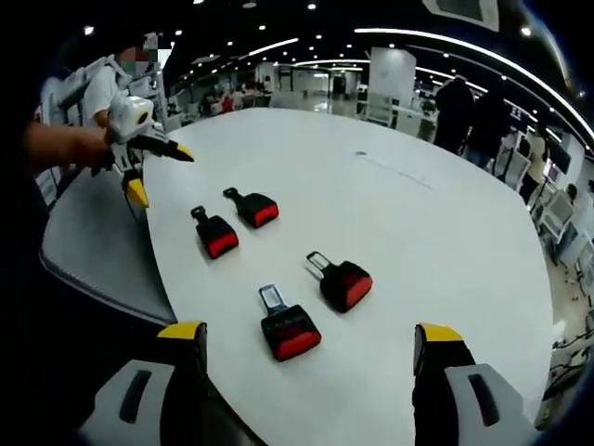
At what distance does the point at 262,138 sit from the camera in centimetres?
69.6

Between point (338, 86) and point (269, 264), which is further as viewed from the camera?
point (338, 86)

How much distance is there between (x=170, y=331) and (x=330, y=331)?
0.163 meters

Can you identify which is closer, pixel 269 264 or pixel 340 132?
pixel 269 264

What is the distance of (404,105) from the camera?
10.395 ft

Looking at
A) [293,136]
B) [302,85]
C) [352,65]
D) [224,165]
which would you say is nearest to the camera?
[224,165]

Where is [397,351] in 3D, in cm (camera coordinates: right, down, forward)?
(10.4, 13.3, 17.0)

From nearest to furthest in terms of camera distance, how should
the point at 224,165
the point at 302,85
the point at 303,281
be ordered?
the point at 303,281 < the point at 224,165 < the point at 302,85

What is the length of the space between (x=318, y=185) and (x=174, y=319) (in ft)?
1.190

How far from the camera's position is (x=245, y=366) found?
0.537 feet

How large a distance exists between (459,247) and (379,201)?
18.7 cm

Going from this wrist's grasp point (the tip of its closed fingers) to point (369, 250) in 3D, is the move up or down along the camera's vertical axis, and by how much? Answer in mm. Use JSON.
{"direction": "up", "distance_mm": 33}

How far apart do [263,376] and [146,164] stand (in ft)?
3.069

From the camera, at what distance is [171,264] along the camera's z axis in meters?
0.259

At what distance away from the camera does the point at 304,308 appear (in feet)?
0.712

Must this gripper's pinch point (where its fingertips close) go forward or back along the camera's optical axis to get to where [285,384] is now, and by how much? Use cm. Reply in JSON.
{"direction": "forward", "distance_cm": 2.7}

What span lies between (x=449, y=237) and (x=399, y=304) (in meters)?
0.191

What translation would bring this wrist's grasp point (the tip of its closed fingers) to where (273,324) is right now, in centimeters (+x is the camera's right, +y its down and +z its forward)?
(-3.4, 3.2, 5.4)

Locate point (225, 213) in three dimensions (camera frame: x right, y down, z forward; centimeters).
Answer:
(-14.5, -3.3, 34.8)

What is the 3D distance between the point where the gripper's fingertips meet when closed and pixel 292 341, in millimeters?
64

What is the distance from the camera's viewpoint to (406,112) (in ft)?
8.842

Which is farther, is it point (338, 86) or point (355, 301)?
point (338, 86)

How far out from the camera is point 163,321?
190 millimetres

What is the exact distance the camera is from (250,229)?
1.035ft

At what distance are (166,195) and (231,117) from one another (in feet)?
3.597

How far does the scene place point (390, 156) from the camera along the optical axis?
0.558 metres

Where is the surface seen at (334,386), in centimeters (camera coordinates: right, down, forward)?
(3.1, 15.4, 14.9)
